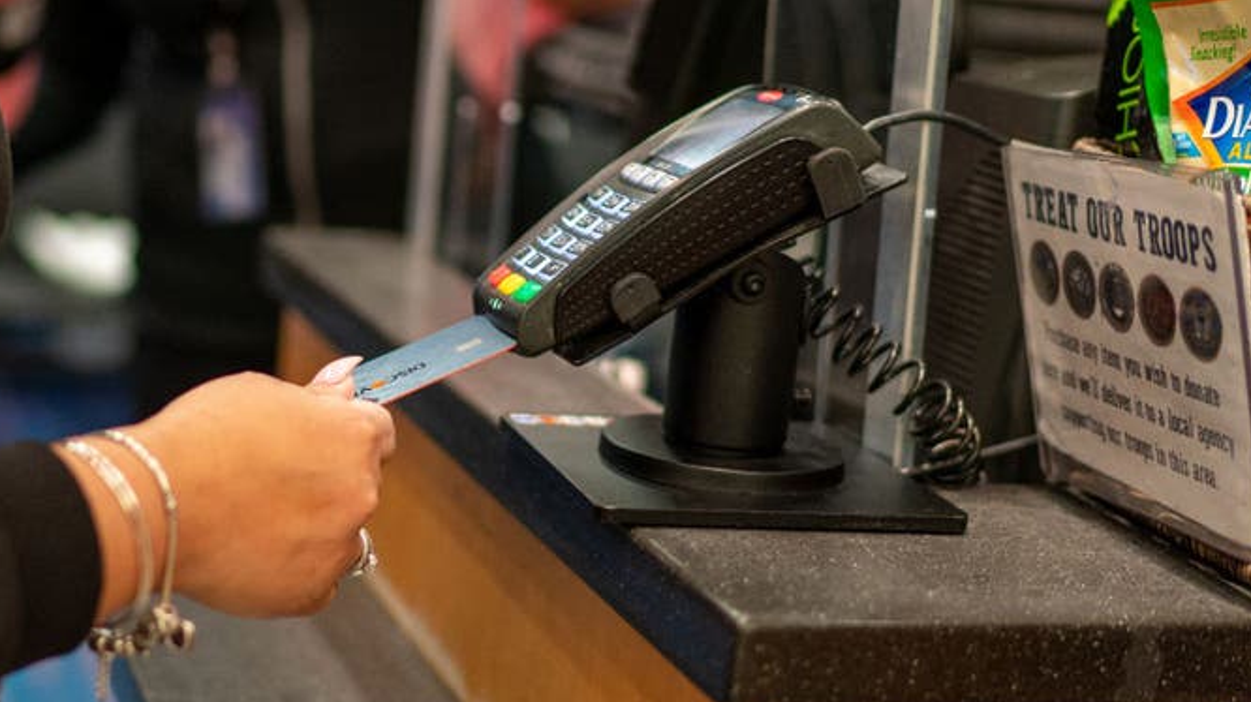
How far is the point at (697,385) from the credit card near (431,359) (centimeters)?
11.7 centimeters
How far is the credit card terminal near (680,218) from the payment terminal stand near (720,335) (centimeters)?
6.8 centimeters
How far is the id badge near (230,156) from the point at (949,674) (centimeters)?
130.7 centimeters
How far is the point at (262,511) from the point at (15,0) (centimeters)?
158.9 centimeters
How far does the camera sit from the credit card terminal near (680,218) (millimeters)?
1133 millimeters
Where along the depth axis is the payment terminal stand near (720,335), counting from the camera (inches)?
46.4 inches
